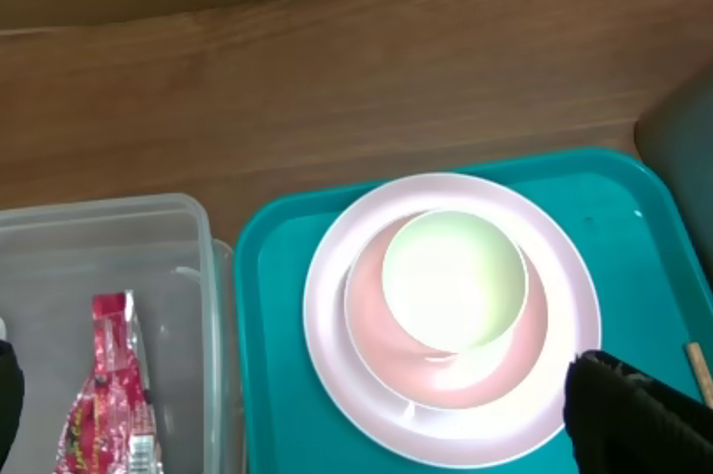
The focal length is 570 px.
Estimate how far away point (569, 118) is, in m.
0.43
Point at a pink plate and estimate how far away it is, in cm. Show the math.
Pixel: (480, 436)
Edges: (388, 447), (508, 190)
Apparent span = sqrt((508 - 388)**2 + (447 - 190)**2) = 284 px
True span ~ 18.2 cm
Depth = focal length * true span / apparent span = 570 * 18.2 / 284 = 36.5 cm
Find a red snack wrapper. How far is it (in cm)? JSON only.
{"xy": [109, 452], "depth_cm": 35.7}
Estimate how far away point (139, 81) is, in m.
0.49
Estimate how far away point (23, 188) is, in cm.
46.8
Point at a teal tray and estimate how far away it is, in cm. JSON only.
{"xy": [597, 190], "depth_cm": 40.2}
